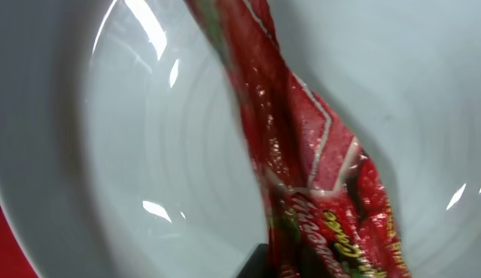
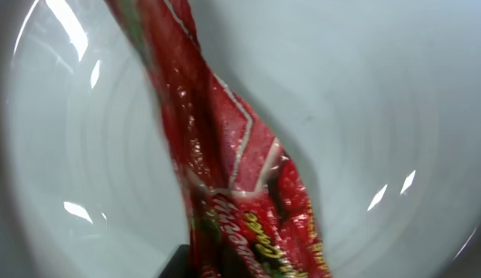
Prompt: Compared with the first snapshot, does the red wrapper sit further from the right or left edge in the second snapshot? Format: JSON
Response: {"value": "right"}

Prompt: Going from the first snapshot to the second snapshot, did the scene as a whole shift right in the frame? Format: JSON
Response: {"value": "no"}

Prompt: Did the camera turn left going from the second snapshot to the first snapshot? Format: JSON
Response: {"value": "yes"}

